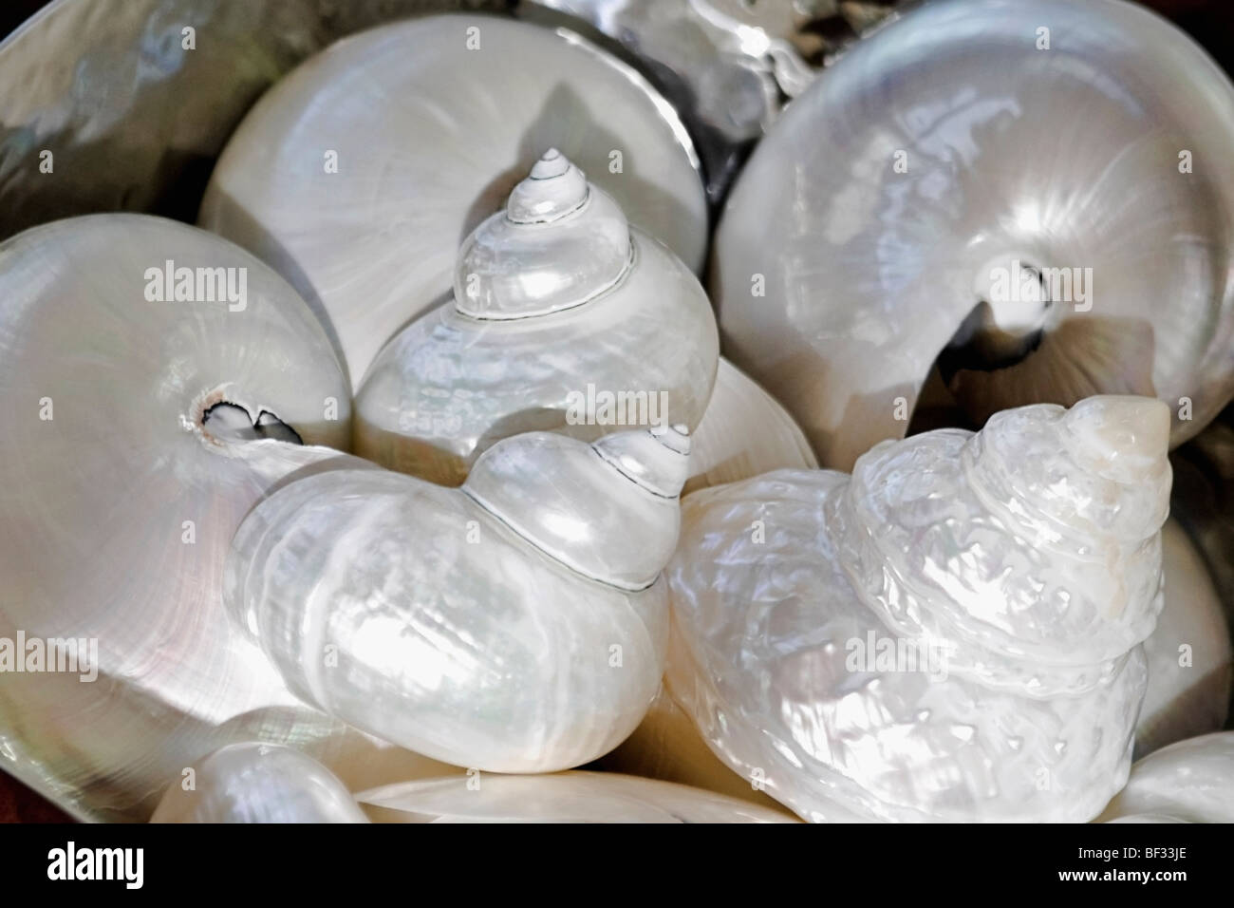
Q: The seashell at x=437, y=160 is how far from the small shell at x=932, y=616 (centimetres)? Reply in plain English.
A: They're about 11.1cm apart.
Q: Tell me the distance from the viewpoint to the small shell at x=932, y=616. Report lengths in centimetres. Reply in plain English.
A: The camera is 22.6cm from the small shell at x=932, y=616.
Q: For this image, determine the depth of the seashell at x=437, y=160. Report lengths in centimetres. Reply in plain English.
A: Looks like 28.3cm.
Q: Depth reading at the spot at pixel x=253, y=72 (centimetres)? Reply in plain English.
A: Its depth is about 29.7cm.
Q: Kindly provide the distance between the spot at pixel x=555, y=128 and the spot at pixel x=253, y=72. Report lengths in centimetres. Reply in plain English.
A: 5.1cm or so.
Q: The spot at pixel x=1085, y=50 is how far from the spot at pixel x=647, y=196 (centimetres)? Reply in plain English.
A: Close to 7.4cm.
Q: Tell me how far into the scene the spot at pixel x=647, y=196 sits, measured from the camera. Report lengths in centimetres. Reply in plain English.
A: 30.4cm, roughly.
